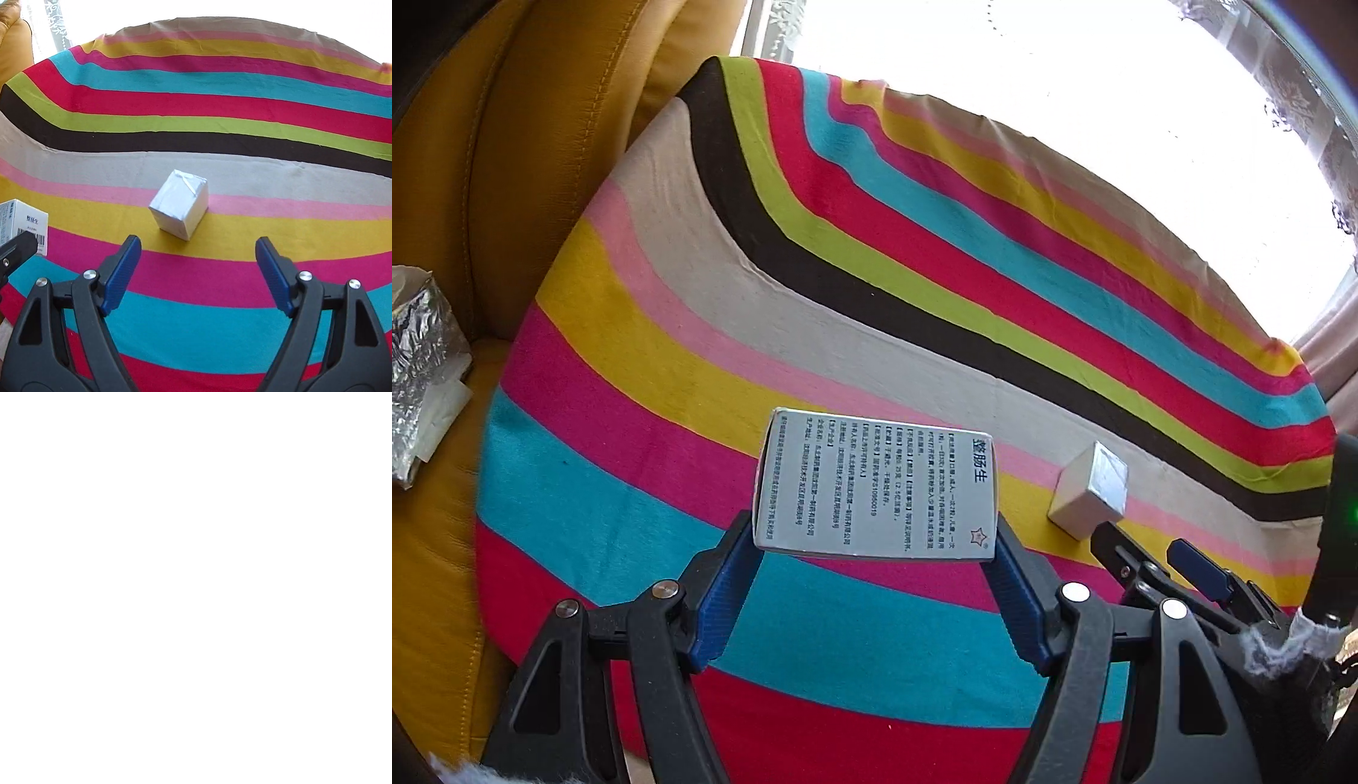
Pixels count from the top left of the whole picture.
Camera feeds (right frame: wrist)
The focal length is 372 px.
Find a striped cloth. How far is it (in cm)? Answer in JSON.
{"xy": [813, 314], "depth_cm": 23.8}
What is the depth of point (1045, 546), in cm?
18.9
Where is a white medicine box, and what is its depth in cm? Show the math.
Position in the image: (875, 485)
Opposite edges: (870, 559), (887, 421)
Size in the image = sqrt((887 - 870)**2 + (559 - 421)**2) = 139 px
Real size ~ 3.7 cm
Depth = focal length * real size / size in the image = 372 * 3.7 / 139 = 9.9 cm
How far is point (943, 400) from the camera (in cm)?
23.2
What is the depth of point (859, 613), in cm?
14.8
